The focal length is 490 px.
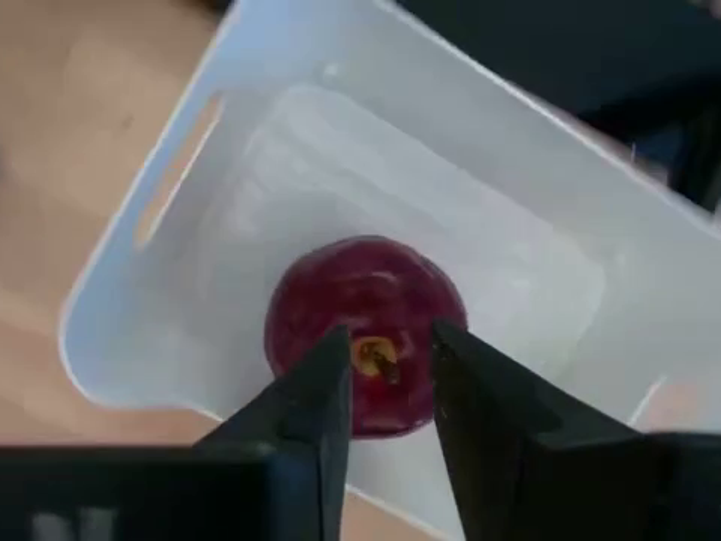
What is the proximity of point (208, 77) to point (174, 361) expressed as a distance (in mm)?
128

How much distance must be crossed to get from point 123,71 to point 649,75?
0.227m

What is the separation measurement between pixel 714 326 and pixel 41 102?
0.271 meters

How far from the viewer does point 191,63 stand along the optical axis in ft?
0.649

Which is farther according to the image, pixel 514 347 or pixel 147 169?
pixel 514 347

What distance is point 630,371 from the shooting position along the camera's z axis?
0.654 feet

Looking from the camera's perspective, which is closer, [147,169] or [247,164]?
[147,169]

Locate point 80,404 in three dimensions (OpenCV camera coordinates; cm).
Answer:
(-12.5, 6.0, 20.9)

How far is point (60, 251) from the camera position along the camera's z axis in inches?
7.90

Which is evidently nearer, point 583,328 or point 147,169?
point 147,169

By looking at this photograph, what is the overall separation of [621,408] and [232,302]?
0.538ft

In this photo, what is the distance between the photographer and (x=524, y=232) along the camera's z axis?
219mm

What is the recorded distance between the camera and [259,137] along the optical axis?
202 millimetres

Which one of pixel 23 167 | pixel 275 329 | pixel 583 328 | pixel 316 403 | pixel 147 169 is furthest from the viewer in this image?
pixel 583 328

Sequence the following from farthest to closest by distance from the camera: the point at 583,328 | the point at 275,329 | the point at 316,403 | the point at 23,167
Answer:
the point at 583,328, the point at 23,167, the point at 275,329, the point at 316,403

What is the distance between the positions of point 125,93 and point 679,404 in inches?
9.68

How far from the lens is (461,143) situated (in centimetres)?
19.4

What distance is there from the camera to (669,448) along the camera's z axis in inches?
1.47

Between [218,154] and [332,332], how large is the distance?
0.132m

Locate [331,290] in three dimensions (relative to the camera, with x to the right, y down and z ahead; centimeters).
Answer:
(-0.9, 0.6, 14.4)

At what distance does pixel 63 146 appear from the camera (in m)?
0.196

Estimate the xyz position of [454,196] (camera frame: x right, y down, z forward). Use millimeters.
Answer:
(40, -32, 213)

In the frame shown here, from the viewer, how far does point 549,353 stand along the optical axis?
0.746 ft
